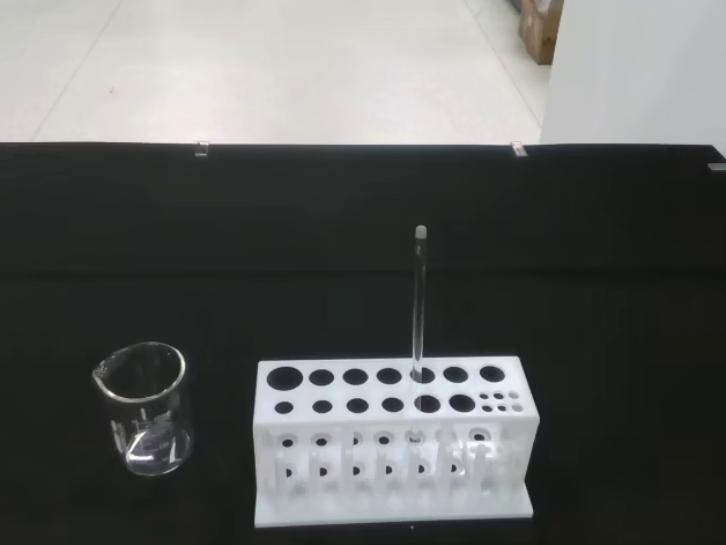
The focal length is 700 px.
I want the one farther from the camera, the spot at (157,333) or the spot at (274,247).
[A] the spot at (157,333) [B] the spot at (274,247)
B
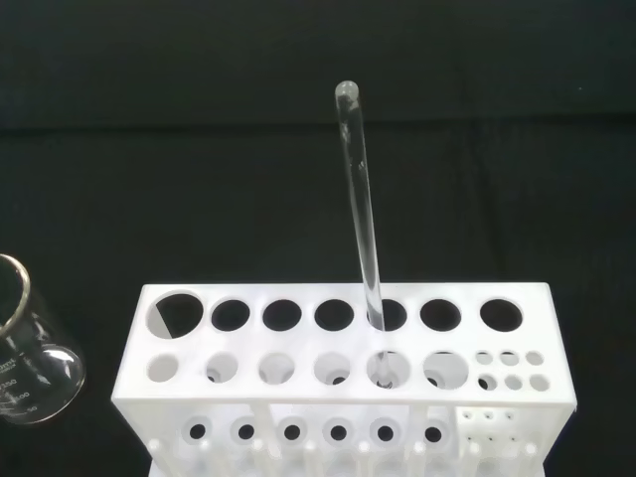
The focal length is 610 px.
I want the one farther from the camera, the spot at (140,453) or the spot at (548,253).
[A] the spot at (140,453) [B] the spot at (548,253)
B
